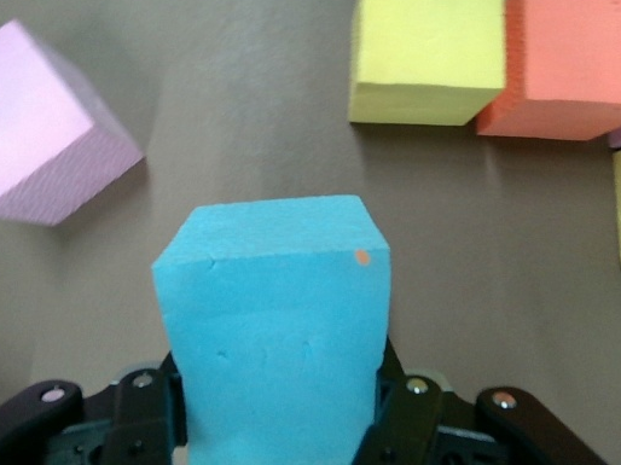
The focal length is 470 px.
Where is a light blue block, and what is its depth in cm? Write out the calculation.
Pixel: (273, 289)
Edges: (169, 341), (386, 327)
Size in pixels = √((386 − 169)² + (341 − 327)²) = 217 px
Actual size ≈ 5.5 cm
Distance from the camera = focal length × actual size ÷ size in pixels = 470 × 5.5 ÷ 217 = 11.9 cm
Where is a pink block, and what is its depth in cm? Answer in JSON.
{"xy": [27, 141], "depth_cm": 19.3}
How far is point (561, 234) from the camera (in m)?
0.248
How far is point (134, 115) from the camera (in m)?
0.256
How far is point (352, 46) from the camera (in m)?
0.258
